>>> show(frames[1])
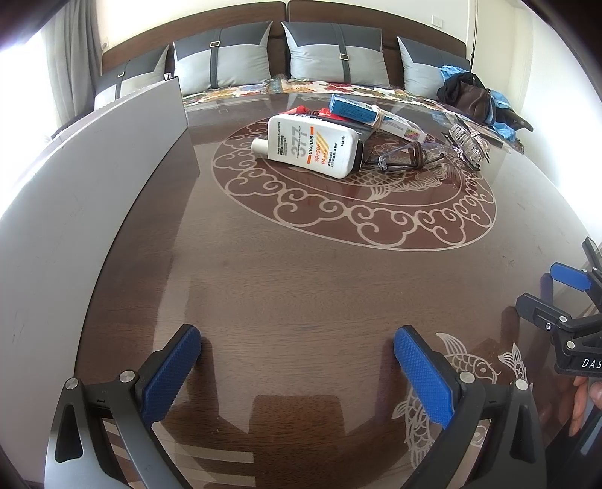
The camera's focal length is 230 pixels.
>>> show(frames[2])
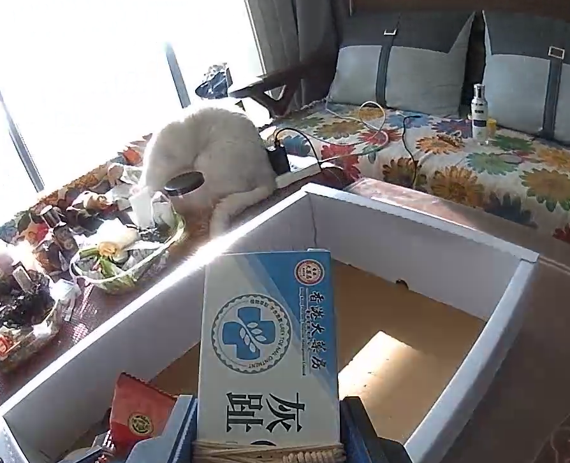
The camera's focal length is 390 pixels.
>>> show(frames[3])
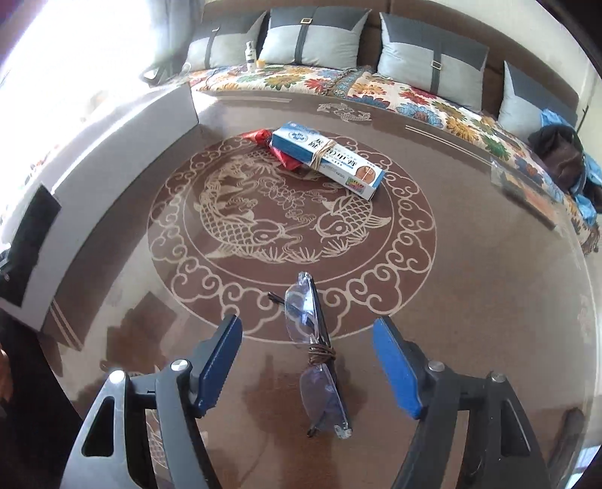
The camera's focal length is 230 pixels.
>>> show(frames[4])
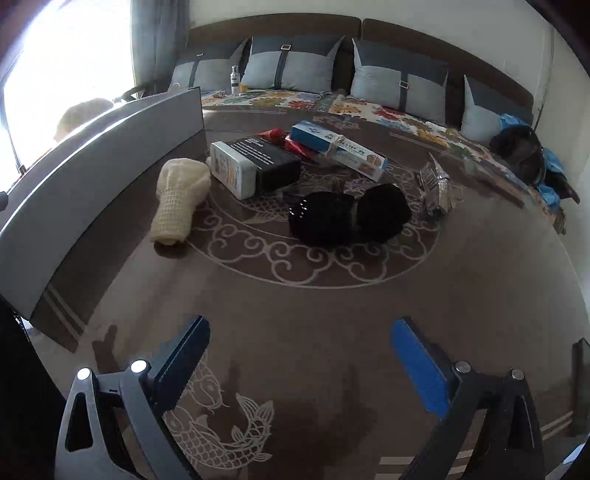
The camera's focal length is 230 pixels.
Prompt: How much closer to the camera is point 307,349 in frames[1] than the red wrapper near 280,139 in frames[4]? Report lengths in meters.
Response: 0.216 m.

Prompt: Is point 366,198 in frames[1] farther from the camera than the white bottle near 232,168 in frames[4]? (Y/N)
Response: N.

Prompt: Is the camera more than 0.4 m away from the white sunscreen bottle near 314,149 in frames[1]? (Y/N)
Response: N.

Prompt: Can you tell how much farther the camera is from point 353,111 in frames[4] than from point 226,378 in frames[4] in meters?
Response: 0.670 m.

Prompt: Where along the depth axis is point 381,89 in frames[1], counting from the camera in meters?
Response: 0.918 m.

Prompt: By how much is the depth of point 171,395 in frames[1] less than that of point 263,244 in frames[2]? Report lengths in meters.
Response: 0.416 m.

